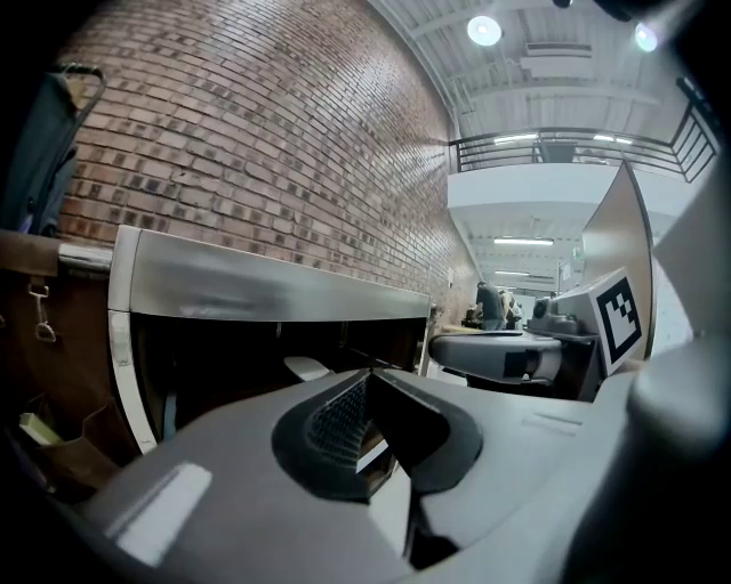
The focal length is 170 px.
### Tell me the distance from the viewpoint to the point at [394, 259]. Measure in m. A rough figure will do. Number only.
1.36

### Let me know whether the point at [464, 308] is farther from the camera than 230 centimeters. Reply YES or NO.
YES

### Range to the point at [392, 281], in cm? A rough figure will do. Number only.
136

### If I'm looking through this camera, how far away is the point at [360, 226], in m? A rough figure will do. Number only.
1.03

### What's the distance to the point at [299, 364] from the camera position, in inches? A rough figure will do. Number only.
20

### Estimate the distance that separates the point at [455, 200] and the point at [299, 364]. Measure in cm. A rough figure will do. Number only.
294

